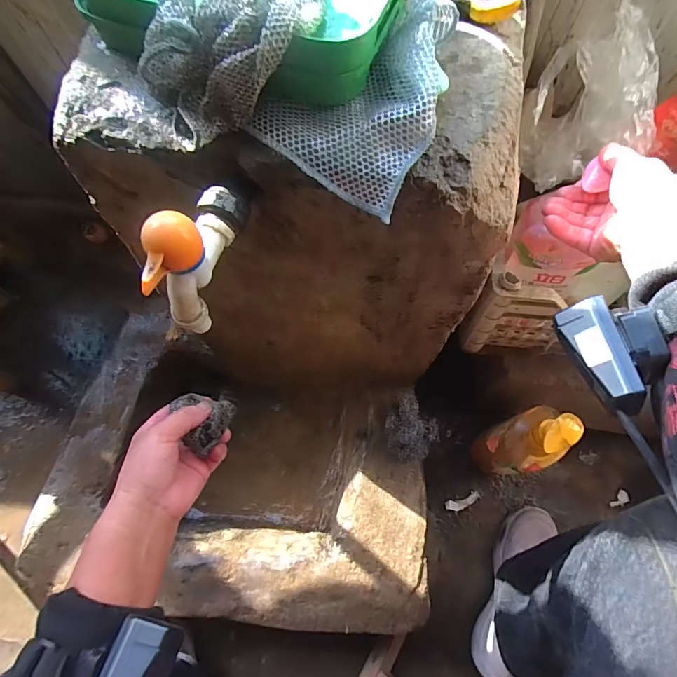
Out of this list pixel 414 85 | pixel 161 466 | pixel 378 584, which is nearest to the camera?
pixel 414 85

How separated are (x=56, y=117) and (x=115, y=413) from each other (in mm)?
464

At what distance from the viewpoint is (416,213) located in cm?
28.0

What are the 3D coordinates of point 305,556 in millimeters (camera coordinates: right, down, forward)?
(-45, 298, 553)

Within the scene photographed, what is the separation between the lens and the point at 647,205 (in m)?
0.31

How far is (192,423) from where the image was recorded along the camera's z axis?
34.5cm

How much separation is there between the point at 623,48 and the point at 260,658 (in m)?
0.96

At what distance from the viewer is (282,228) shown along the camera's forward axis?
314 millimetres

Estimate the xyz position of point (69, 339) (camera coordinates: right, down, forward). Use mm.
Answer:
(-536, 2, 808)

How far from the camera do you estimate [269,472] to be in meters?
0.70

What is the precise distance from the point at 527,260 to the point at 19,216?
944 millimetres

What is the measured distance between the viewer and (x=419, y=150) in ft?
0.85

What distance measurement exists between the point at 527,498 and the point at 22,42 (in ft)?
3.45

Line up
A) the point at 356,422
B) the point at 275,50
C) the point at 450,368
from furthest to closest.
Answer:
the point at 450,368 > the point at 356,422 > the point at 275,50

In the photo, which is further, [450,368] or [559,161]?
[450,368]

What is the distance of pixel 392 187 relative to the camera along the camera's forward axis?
26.1 cm

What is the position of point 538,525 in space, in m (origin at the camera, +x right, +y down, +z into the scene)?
(0.308, 0.289, 0.624)

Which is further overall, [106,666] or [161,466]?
[161,466]

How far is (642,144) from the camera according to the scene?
0.50 m

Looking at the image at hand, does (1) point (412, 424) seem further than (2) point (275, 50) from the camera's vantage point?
Yes

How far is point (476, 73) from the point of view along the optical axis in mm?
291

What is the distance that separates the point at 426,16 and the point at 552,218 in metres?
0.19

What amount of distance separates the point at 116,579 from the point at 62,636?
38mm
